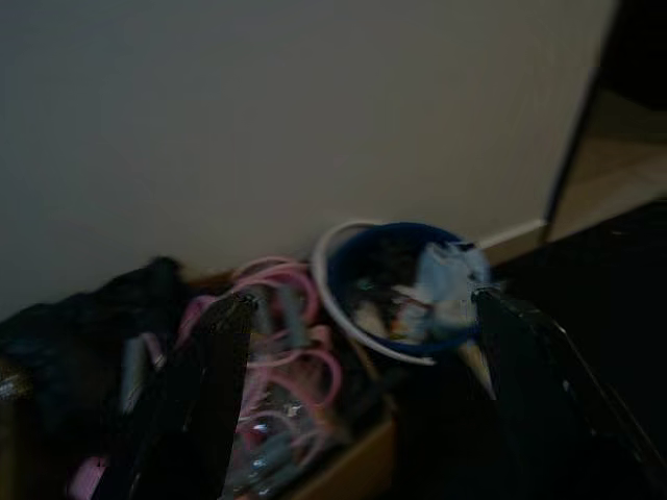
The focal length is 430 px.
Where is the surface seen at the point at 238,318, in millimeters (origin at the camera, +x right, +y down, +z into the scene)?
(-23, 16, 99)

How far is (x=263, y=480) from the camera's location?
55.5 cm

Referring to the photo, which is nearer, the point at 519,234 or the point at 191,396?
the point at 191,396

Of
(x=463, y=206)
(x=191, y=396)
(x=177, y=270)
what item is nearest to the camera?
(x=191, y=396)

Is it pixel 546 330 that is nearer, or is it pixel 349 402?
pixel 546 330

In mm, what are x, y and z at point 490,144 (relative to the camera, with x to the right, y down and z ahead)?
(308, -212, 860)

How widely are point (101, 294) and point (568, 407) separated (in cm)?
75.2

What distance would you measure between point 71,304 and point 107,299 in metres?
0.050

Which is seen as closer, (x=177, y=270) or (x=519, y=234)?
(x=177, y=270)

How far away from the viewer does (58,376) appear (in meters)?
0.594

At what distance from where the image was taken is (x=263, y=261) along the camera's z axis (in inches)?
30.88

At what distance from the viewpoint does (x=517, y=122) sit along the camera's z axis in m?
0.852

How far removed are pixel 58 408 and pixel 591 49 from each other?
1085mm

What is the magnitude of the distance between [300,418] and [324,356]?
0.100m

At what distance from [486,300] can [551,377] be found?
0.034 m

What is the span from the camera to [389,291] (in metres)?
0.809

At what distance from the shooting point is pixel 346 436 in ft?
1.889

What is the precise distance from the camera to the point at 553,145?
36.72 inches

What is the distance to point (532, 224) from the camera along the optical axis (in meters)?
1.087

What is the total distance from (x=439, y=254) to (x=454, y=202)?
17.8 centimetres

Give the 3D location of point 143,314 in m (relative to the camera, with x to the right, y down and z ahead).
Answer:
(-0.303, 0.101, 0.665)

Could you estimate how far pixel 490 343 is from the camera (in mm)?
105

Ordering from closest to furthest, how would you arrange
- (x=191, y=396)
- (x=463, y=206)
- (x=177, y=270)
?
(x=191, y=396)
(x=177, y=270)
(x=463, y=206)
